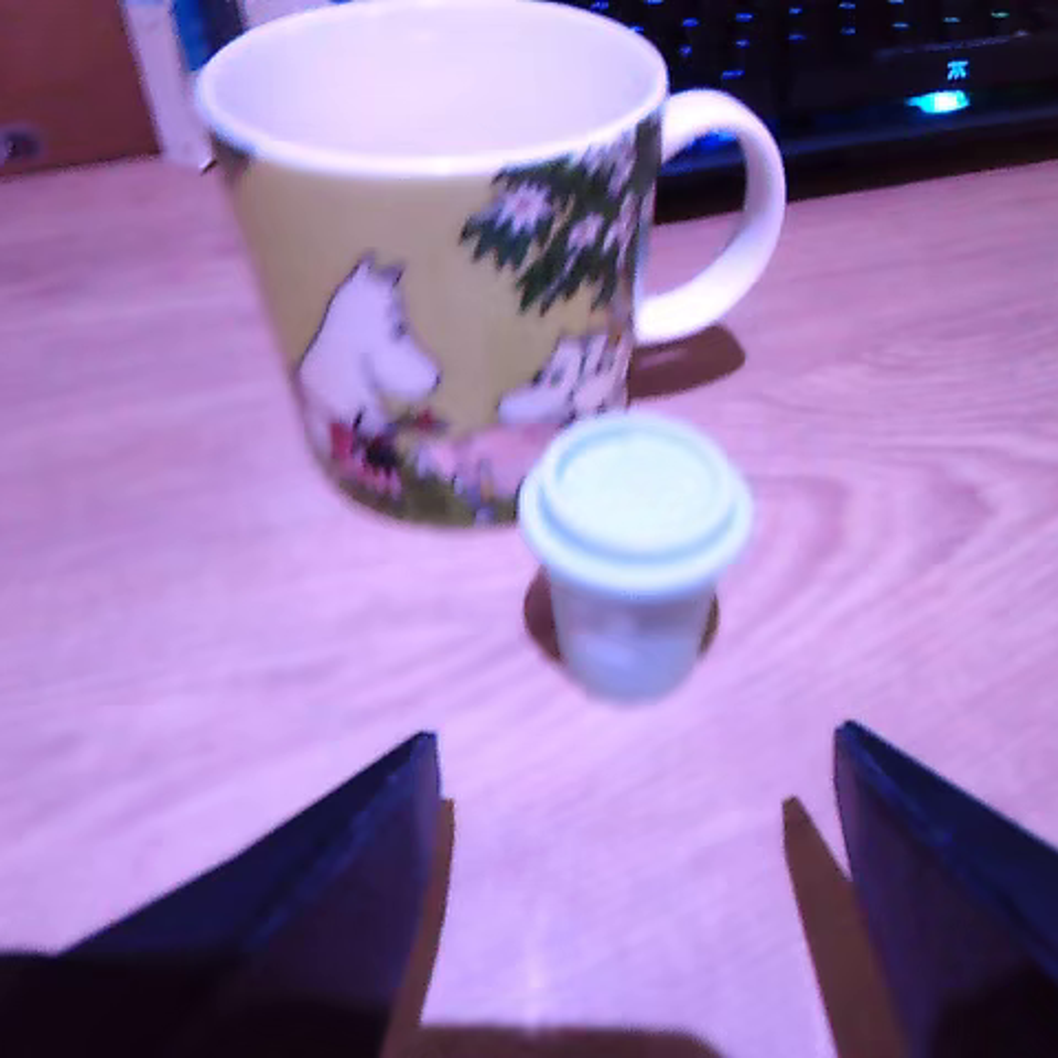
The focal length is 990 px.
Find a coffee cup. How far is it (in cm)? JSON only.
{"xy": [457, 245], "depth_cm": 15.6}
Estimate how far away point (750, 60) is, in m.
0.301
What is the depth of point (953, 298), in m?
0.275
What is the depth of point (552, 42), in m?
0.203
